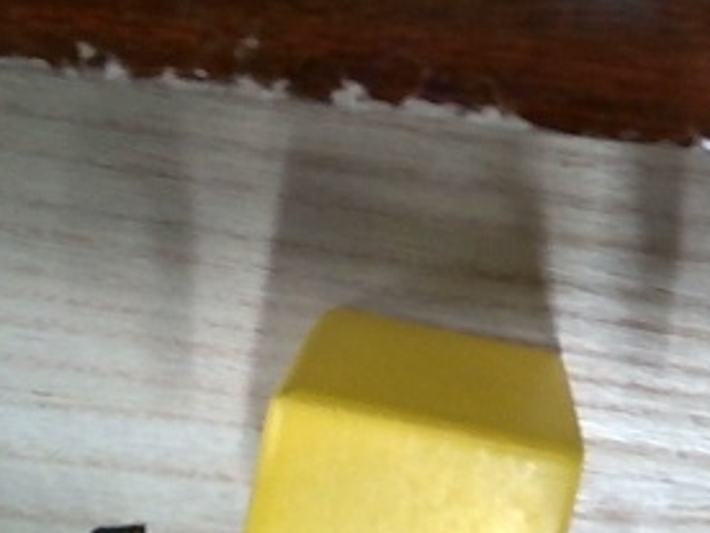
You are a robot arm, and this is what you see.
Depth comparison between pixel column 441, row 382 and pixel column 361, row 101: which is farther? pixel column 441, row 382
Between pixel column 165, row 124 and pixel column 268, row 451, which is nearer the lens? pixel column 268, row 451
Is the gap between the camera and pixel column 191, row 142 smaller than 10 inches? yes
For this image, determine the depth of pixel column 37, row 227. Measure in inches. 8.0 inches
